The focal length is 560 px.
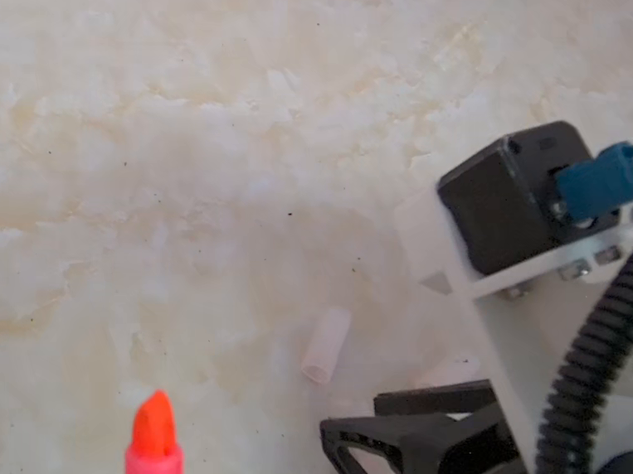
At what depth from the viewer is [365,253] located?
1.134 feet

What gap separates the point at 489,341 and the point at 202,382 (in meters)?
0.13

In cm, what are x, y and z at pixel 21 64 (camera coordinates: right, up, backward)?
(-16.1, 9.0, -28.0)

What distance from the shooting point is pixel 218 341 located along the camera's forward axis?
0.27 m

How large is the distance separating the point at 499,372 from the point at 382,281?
166 millimetres

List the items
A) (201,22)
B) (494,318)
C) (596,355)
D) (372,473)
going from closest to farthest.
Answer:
1. (596,355)
2. (494,318)
3. (372,473)
4. (201,22)

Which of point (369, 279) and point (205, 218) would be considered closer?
point (205, 218)

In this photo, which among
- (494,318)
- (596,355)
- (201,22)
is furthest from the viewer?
(201,22)

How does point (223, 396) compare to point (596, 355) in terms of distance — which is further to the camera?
point (223, 396)

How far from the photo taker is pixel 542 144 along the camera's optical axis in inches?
7.16

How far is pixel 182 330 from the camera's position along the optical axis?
0.863 feet

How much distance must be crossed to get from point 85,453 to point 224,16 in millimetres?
277

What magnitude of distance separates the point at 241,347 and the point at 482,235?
136 millimetres

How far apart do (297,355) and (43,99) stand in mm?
185

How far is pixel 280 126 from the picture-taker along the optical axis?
35.7cm

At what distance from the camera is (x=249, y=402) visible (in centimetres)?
26.6

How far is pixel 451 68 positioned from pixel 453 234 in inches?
12.42

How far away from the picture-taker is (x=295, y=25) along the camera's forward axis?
0.41 m

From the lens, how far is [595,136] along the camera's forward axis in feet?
1.71

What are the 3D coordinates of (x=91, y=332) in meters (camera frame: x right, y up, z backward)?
(-0.102, -0.041, -0.238)

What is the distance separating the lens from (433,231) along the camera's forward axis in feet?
0.61

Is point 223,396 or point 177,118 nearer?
point 223,396

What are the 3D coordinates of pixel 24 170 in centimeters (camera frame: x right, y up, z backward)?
(-14.5, 3.2, -25.4)
